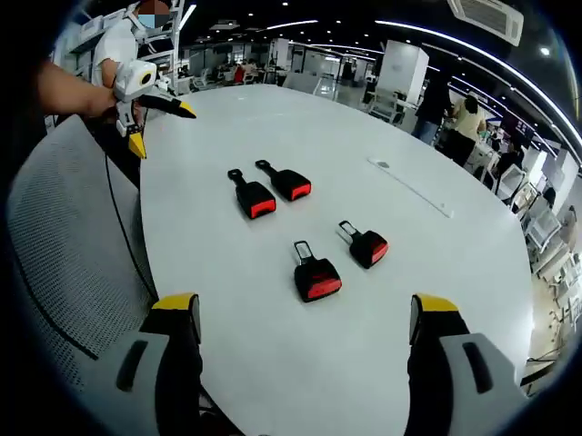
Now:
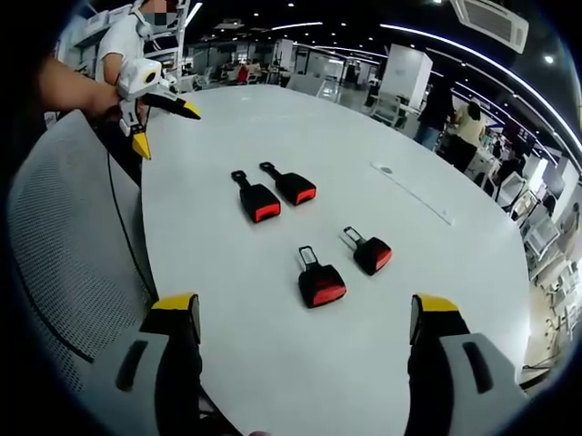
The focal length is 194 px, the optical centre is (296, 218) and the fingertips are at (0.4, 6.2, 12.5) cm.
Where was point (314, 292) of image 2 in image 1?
[309, 285]
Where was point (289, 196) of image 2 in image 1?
[284, 192]
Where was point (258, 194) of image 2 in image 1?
[254, 191]
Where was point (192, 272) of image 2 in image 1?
[190, 269]
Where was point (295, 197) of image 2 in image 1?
[290, 193]
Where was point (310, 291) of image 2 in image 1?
[306, 285]
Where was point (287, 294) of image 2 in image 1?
[284, 290]
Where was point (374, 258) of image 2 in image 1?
[370, 251]
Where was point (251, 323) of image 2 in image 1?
[248, 319]
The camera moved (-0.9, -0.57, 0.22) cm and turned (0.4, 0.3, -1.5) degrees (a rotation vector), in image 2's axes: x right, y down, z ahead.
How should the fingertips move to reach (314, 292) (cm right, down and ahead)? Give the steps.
Match in image 1: (309, 285)
Lens distortion: small
Without the rotation = (309, 285) rotated by (-0.4, -0.3, 1.5) degrees = (306, 287)
Shift in x = 306 - 314 = -8 px, too small to triangulate
Depth: about 22.3 cm
Right of the camera: about 2.2 cm
Down from the camera: about 9.0 cm
From the fingertips = (right, down, depth) - fingertips = (2.2, 9.0, 22.3) - (0.4, 6.2, 12.5) = (1.8, 2.8, 9.8) cm
Between the fingers? no
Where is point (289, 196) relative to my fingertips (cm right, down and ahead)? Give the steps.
Match in image 1: (284, 192)
Lens distortion: small
Without the rotation = (284, 192) rotated by (-0.4, -0.3, 1.5) degrees = (284, 193)
Shift in x = 284 - 289 = -5 px, too small to triangulate
Depth: about 35.7 cm
Right of the camera = (x - centre x) * depth / focal length = (289 - 296) * 35.7 / 194 = -1.3 cm
Down from the camera = (y - centre y) * depth / focal length = (196 - 218) * 35.7 / 194 = -4.0 cm
From the fingertips = (right, down, depth) - fingertips = (-1.3, -4.0, 35.7) - (0.4, 6.2, 12.5) = (-1.7, -10.2, 23.2) cm
Between the fingers? no
